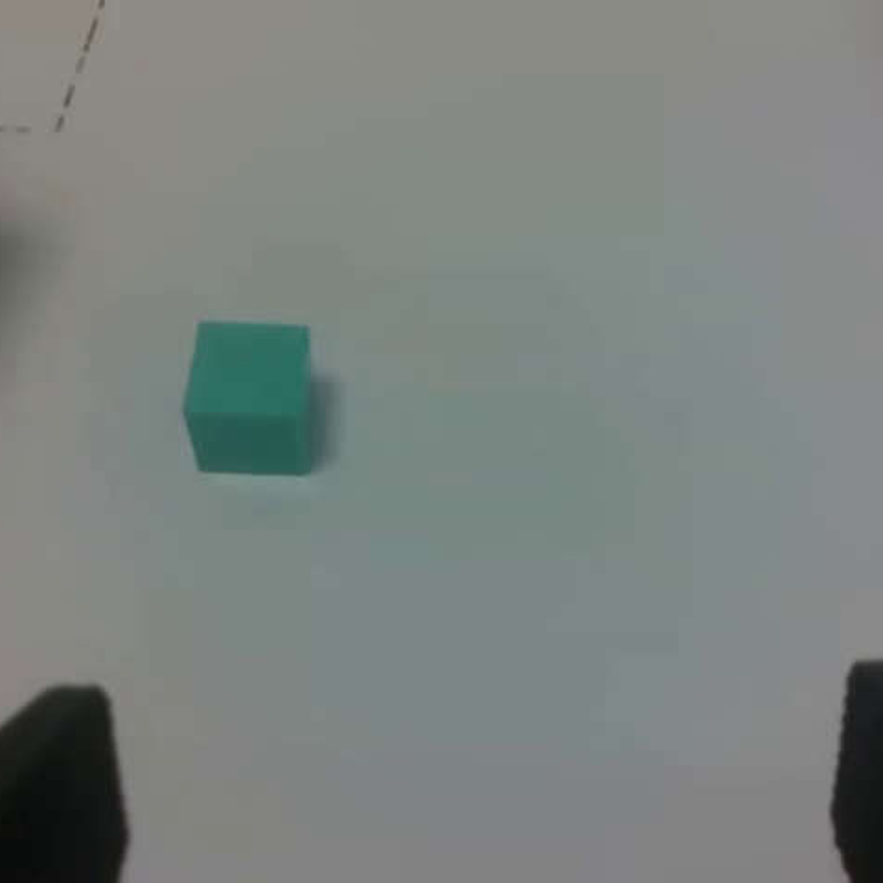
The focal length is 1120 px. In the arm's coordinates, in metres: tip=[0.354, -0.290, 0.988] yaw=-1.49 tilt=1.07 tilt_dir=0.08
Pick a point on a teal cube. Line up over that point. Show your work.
Teal cube: at (247, 405)
Going straight down, the gripper lands: below the image
Gap right in the image: about -0.056 m
Gap up in the image: about 0.192 m
Image right, in the arm's axes = (cos(yaw), sin(yaw)) = (cos(-1.49), sin(-1.49)) = (0.081, -0.997)
Image up, in the arm's axes = (-sin(yaw), cos(yaw)) = (0.997, 0.081)
Move = gap right * image right + gap up * image up = -0.056 * (0.081, -0.997) + 0.192 * (0.997, 0.081) = (0.187, 0.071) m
Target = tip + move = (0.354, -0.290) + (0.187, 0.071) = (0.541, -0.219) m
Length of the move = sqrt(0.187^2 + 0.071^2) = 0.200 m
Already lined up (within 0.02 m)? 0.200 >= 0.02, so no
